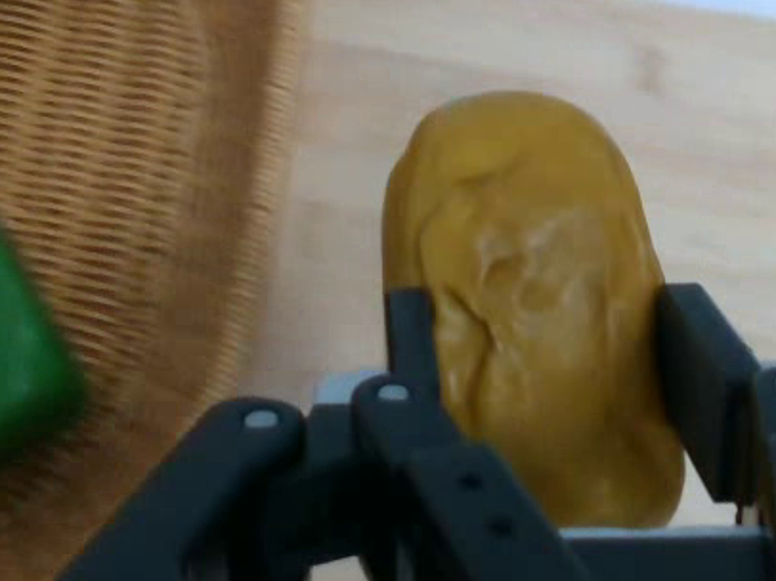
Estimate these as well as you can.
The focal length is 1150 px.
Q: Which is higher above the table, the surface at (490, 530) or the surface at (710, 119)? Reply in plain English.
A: The surface at (490, 530) is higher.
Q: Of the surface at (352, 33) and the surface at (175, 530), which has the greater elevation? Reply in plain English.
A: The surface at (175, 530) is higher.
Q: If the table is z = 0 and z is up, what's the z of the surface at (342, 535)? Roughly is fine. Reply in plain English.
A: Its height is 270 millimeters.
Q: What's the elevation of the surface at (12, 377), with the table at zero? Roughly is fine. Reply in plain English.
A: It's 57 millimeters up.
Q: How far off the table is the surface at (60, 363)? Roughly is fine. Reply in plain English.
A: Its height is 48 millimeters.
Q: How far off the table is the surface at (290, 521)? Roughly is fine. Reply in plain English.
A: It's 277 millimeters up.
